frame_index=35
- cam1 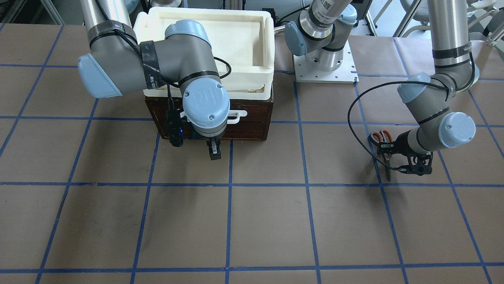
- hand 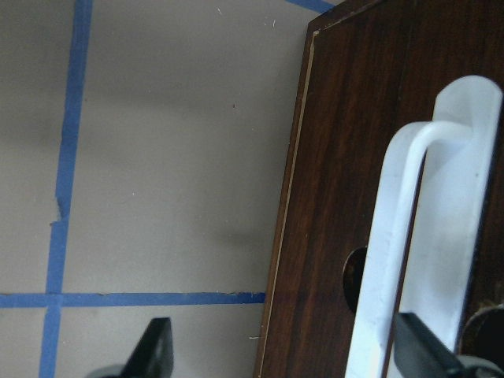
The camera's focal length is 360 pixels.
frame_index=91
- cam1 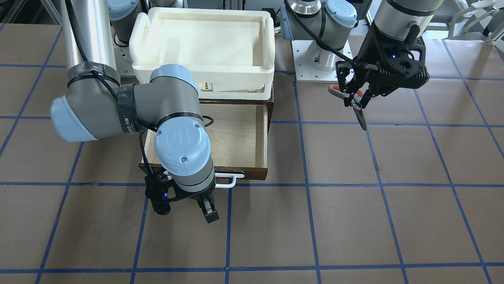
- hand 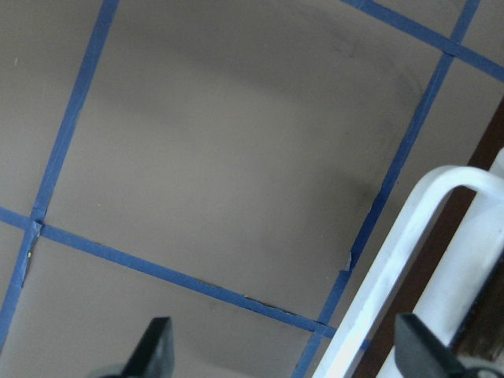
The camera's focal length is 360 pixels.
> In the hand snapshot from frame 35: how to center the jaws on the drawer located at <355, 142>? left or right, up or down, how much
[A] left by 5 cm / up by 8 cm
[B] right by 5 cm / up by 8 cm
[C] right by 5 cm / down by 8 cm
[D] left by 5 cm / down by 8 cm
B
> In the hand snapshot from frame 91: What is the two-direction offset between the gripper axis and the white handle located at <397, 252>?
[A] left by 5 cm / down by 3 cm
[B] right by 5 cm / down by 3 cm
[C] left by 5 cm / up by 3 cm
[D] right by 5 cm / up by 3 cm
D
